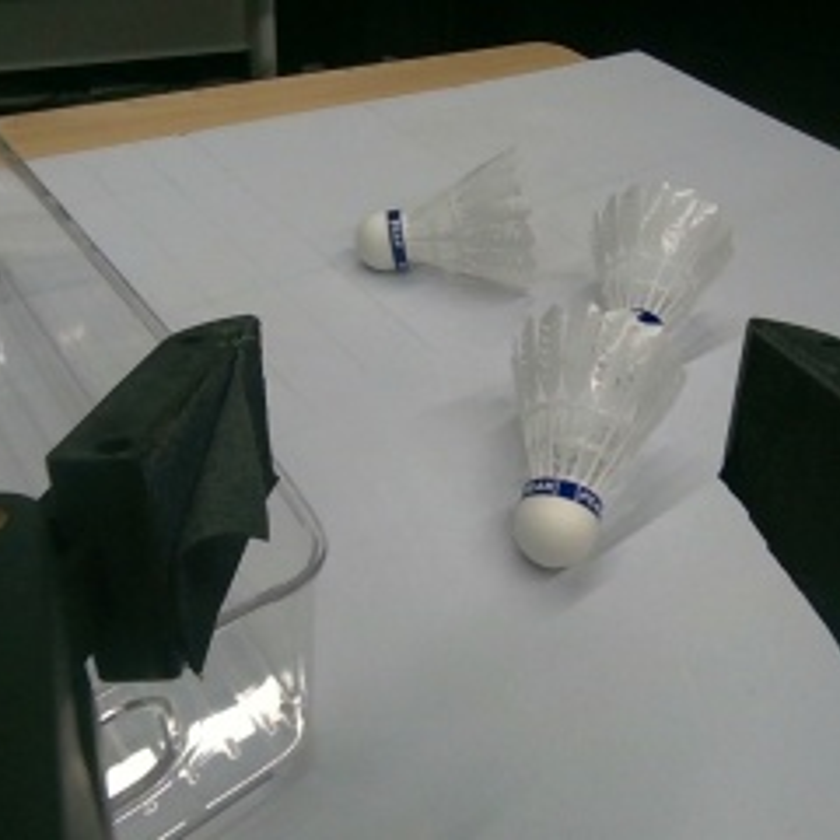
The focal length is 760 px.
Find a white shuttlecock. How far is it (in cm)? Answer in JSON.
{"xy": [463, 236], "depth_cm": 32.4}
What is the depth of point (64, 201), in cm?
35.6
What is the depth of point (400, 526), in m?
0.245
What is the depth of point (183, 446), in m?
0.082
